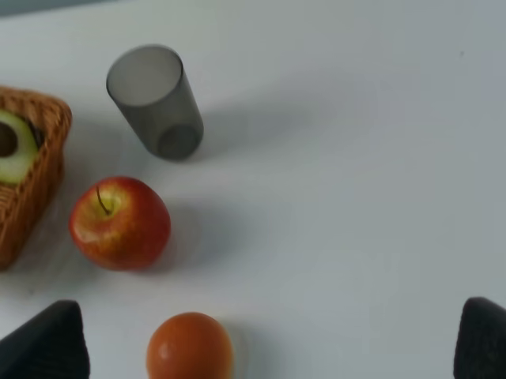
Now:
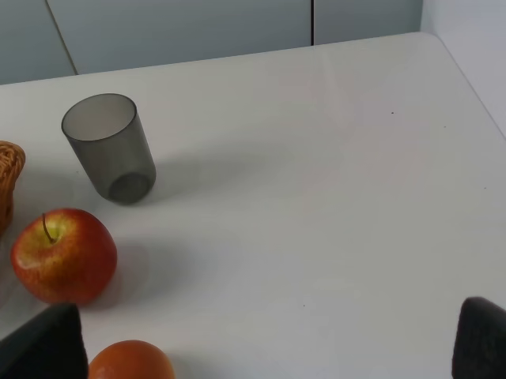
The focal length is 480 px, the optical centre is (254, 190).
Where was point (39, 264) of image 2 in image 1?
[97, 238]
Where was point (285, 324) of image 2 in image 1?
[336, 297]
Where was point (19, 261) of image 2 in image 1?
[78, 234]
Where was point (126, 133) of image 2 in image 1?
[174, 97]
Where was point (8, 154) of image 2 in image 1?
[54, 111]
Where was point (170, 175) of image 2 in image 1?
[217, 129]
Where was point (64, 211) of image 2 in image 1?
[117, 180]
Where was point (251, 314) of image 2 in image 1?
[302, 284]
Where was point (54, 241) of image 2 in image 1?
[110, 213]
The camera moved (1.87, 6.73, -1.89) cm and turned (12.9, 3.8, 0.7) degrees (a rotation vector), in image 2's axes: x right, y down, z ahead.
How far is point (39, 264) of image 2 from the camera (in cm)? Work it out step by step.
In image 1: (97, 238)
Lens distortion: small
With the camera's turn undone = (97, 238) rotated by (-12.9, -3.8, -0.7) degrees = (53, 357)
Shift in y = 357 - 264 = 93 px
Pixels from centre = 357 - 190 = 167 px
Depth = (focal length · move down - pixels from centre · move ahead) / shift = (480 · 6.73 - 167 · (-1.89)) / 93 = (3230.4 - (-315.63)) / 93 = 3546.03 / 93 = 38.1 cm
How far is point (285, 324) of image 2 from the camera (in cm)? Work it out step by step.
In image 1: (336, 297)
Lens distortion: small
With the camera's turn undone = (336, 297) rotated by (-12.9, -3.8, -0.7) degrees = (311, 416)
Shift in y = 416 - 324 = 92 px
Pixels from centre = 416 - 190 = 226 px
Depth = (focal length · move down - pixels from centre · move ahead) / shift = (480 · 6.73 - 226 · (-1.89)) / 92 = (3230.4 - (-427.14)) / 92 = 3657.54 / 92 = 39.8 cm
